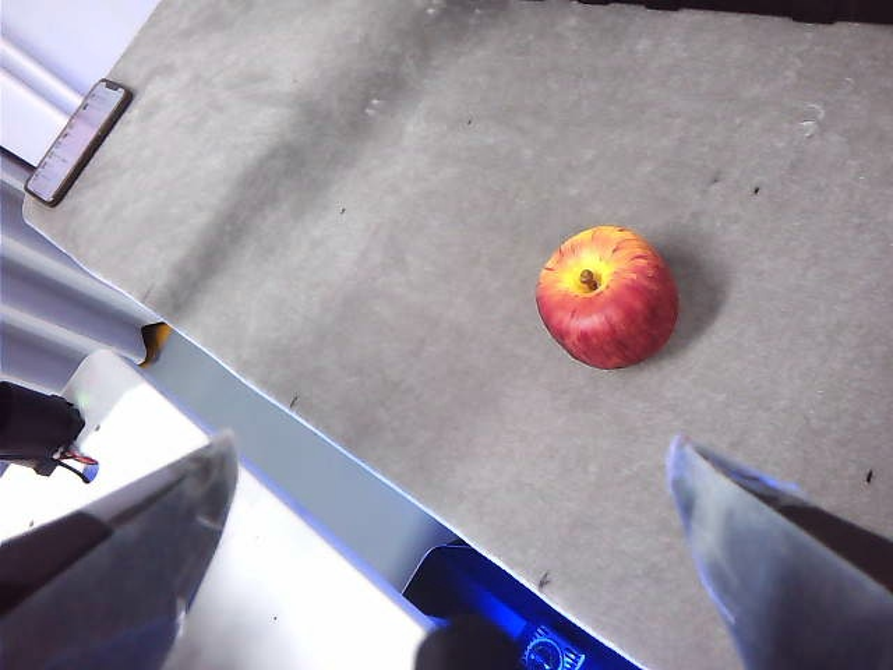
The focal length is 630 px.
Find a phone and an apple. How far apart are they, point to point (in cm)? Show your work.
Phone: at (81, 138), depth ≈ 73.3 cm
Apple: at (607, 298), depth ≈ 30.9 cm
Difference across the image ≈ 55.0 cm
Depth difference = 73.3 - 30.9 = 42.4 cm
Total distance = sqrt(difference across the image^2 + depth difference^2) = sqrt(55.0^2 + 42.4^2) = 69.4 cm
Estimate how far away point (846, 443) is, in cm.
29.9
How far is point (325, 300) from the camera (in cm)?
47.9
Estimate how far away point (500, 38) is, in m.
0.503
